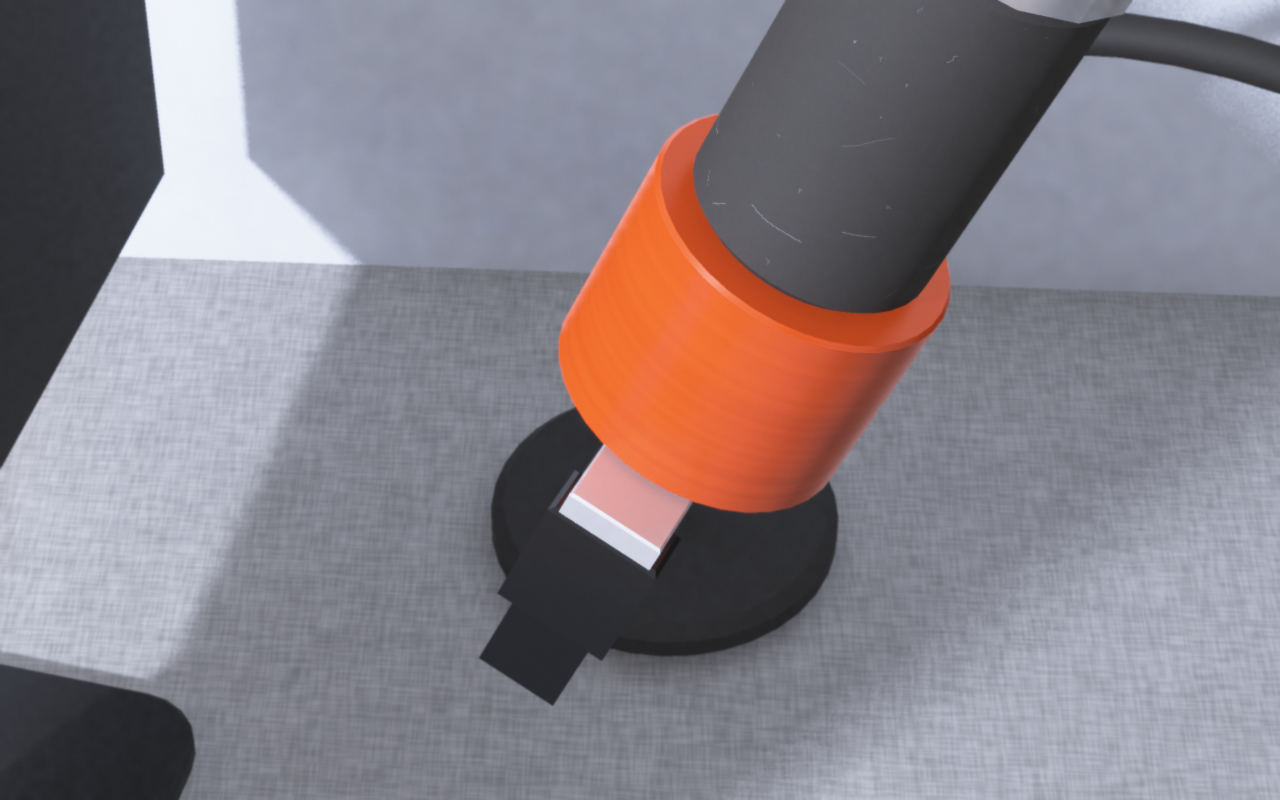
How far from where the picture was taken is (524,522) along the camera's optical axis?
1.070 metres

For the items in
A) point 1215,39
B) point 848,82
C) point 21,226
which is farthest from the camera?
point 21,226

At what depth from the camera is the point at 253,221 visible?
1186 mm

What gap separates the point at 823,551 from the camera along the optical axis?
1.067 meters

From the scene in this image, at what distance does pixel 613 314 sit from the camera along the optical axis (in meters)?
0.511

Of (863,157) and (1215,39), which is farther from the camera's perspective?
(1215,39)

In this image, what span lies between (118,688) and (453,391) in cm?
20.6

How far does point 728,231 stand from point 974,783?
55.4 centimetres

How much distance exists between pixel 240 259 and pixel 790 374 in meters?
0.736

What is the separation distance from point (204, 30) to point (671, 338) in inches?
25.88

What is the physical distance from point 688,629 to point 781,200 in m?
0.567

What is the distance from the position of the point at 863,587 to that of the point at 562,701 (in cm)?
13.0

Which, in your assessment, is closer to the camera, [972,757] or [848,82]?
[848,82]

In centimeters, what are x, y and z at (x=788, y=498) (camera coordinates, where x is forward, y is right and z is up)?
(52.6, 2.8, -1.9)

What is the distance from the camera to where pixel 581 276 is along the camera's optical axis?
47.30 inches

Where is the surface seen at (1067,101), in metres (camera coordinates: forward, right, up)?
(1.135, 0.175, 0.122)

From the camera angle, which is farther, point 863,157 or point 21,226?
point 21,226

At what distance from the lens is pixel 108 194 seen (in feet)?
3.428

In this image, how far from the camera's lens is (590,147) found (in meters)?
1.155

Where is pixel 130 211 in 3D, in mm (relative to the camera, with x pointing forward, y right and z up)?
(1073, -197, 73)

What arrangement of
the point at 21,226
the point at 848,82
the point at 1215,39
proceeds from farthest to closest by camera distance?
1. the point at 21,226
2. the point at 1215,39
3. the point at 848,82

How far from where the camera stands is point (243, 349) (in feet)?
3.810

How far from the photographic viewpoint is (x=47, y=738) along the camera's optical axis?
0.997m
